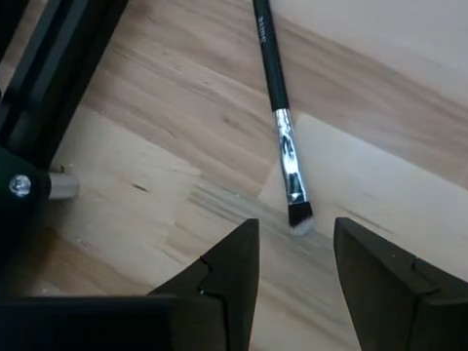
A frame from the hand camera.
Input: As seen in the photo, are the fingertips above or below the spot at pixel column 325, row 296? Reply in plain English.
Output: The fingertips appear above the spot at pixel column 325, row 296 in the photo.
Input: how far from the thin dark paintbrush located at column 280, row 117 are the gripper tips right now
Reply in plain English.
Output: The gap from the gripper tips to the thin dark paintbrush located at column 280, row 117 is around 6 cm.
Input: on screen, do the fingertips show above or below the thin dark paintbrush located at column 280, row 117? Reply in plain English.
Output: In the shot, the fingertips are below the thin dark paintbrush located at column 280, row 117.
